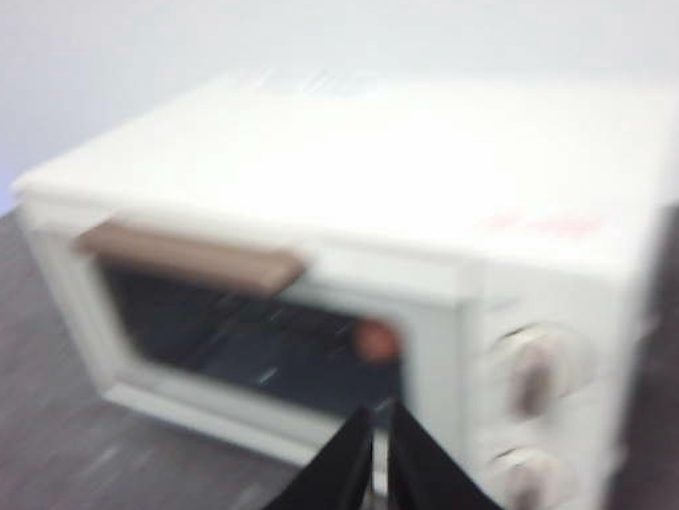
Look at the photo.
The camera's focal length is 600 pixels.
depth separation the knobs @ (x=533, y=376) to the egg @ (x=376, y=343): 0.07 meters
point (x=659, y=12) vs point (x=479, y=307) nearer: point (x=479, y=307)
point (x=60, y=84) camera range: 0.95 meters
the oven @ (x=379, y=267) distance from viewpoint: 0.27 meters
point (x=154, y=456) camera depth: 0.45 meters
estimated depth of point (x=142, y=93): 0.89 meters
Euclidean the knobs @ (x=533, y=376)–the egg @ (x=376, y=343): 0.09 meters
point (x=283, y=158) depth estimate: 0.35 meters
